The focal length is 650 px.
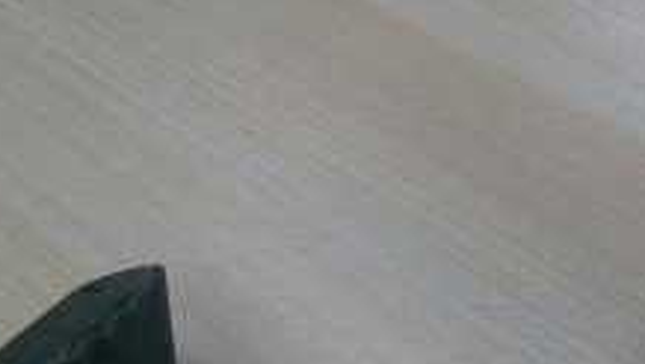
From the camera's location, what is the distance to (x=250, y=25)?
0.148m

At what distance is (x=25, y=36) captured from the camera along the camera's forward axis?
0.499 feet

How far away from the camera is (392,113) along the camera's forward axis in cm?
13.2

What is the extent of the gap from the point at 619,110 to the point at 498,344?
0.187 ft

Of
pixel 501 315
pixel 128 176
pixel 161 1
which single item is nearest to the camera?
pixel 501 315

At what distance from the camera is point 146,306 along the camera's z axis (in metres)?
0.078

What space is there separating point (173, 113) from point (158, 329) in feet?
0.209

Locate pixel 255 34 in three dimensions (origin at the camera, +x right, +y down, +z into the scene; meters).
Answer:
(-0.014, -0.032, 0.147)

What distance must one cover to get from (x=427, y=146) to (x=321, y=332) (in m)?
0.043

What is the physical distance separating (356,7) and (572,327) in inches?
3.35

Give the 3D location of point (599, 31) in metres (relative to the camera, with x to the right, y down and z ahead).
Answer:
(0.061, -0.033, 0.139)

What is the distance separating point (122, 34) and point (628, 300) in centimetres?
11.8

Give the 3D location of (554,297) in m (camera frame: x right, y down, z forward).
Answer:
(0.040, 0.020, 0.107)

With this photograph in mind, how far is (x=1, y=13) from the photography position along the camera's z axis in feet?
0.515

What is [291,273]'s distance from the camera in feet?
0.374

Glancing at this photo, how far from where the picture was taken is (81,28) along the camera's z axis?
0.152m

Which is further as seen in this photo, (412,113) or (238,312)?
(412,113)

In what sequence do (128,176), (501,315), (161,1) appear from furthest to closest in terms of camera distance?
(161,1), (128,176), (501,315)

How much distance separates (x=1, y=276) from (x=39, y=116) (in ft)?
0.117

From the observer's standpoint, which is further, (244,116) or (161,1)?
(161,1)

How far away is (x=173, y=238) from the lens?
12.0cm

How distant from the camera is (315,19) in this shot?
148 mm
